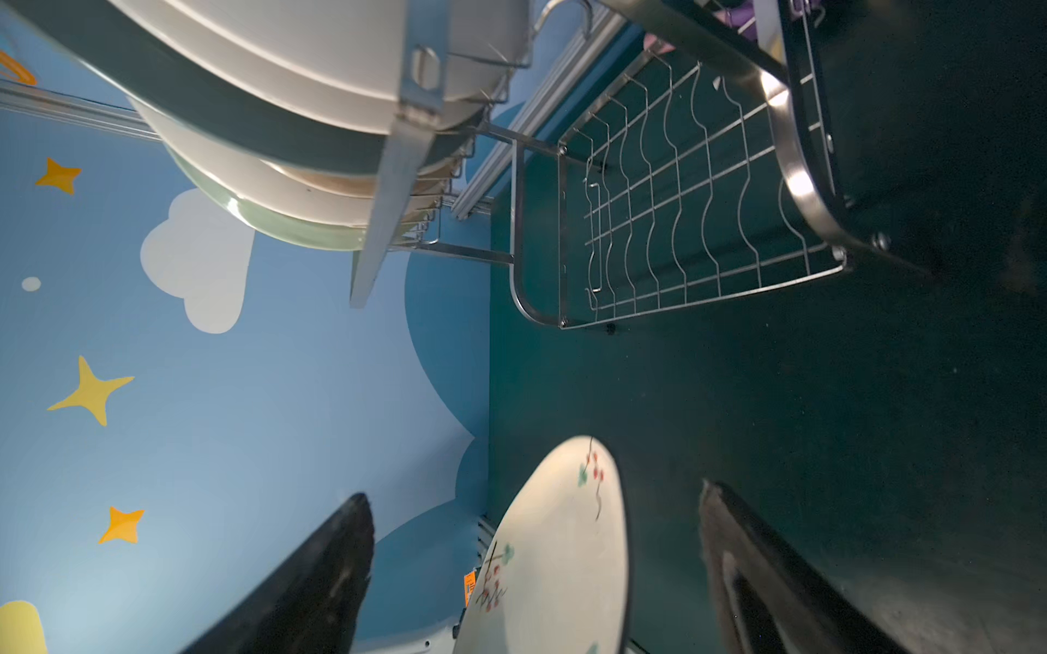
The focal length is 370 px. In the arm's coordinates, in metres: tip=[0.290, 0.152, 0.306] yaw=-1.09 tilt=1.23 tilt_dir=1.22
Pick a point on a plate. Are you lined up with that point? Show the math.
Plate: pixel (332, 105)
Spot straight below the gripper: (937, 456)
Error right in the picture ≈ -0.037 m
Error up in the picture ≈ 0.125 m
Picture right, in the arm's axes = (cos(yaw), sin(yaw)) = (cos(-1.09), sin(-1.09)) = (0.462, -0.887)
Picture up, in the arm's axes = (-sin(yaw), cos(yaw)) = (0.887, 0.462)
Move = error right · picture right + error up · picture up = -0.037 · (0.462, -0.887) + 0.125 · (0.887, 0.462) = (0.094, 0.091) m
New position = tip + move = (0.290, 0.152) + (0.094, 0.091) = (0.384, 0.243) m
Distance to move = √(0.094² + 0.091²) = 0.131 m
Lined up (within 0.02 m)? 0.131 ≥ 0.02, so no
